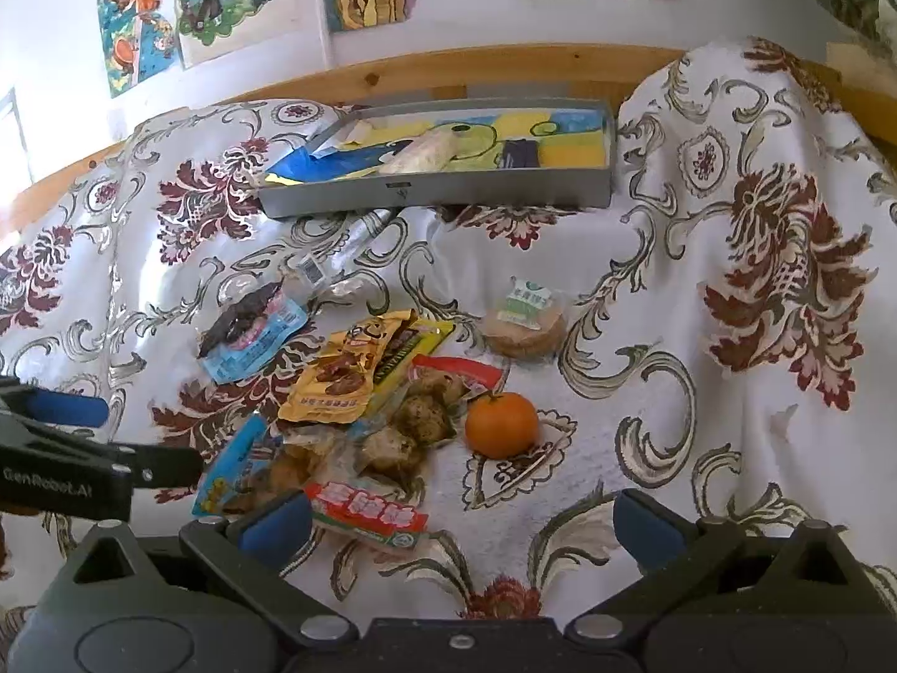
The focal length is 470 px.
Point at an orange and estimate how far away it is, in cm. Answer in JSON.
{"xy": [500, 427], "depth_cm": 22.8}
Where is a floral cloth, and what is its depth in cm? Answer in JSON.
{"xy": [756, 359], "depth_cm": 18.6}
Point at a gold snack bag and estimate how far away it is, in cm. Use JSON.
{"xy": [334, 388], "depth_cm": 27.6}
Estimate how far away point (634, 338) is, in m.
0.278
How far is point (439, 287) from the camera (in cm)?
34.6
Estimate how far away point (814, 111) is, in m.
0.267
